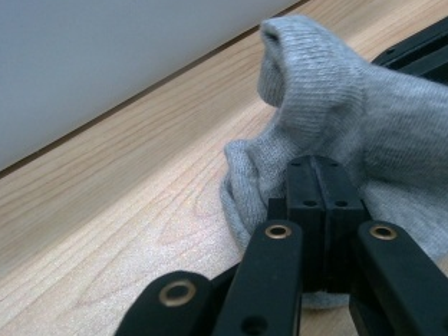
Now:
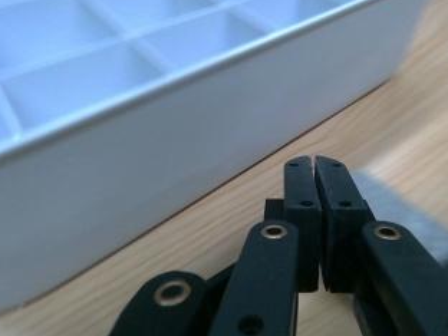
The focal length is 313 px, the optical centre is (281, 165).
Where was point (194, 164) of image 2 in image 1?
[101, 51]
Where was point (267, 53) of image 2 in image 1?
out of view
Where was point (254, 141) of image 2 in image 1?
[177, 33]
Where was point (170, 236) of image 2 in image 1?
[93, 139]
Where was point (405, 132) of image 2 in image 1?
[357, 27]
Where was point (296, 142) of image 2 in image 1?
[236, 45]
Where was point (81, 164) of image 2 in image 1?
out of view
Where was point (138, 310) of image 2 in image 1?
on the gripper
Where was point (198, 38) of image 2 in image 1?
out of view
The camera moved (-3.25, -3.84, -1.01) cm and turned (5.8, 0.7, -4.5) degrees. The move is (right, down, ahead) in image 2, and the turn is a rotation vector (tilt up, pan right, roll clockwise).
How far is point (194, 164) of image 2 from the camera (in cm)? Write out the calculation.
In image 1: (101, 51)
Lens distortion: small
Corrected for the turn = (101, 51) rotated by (-5.8, -0.7, 4.5) degrees = (110, 72)
Disparity in y = 72 - 164 = -92 px
Pixels from centre = 72 - 165 = -93 px
Depth = (focal length · move down - pixels from centre · move ahead) / disparity = (313 · (-3.84) - (-93) · (-1.01)) / (-92) = (-1201.92 - 93.93) / (-92) = -1295.85 / (-92) = 14.1 cm
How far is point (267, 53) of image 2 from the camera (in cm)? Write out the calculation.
In image 1: out of view, so can't triangulate
Estimated depth ≈ 12.4 cm
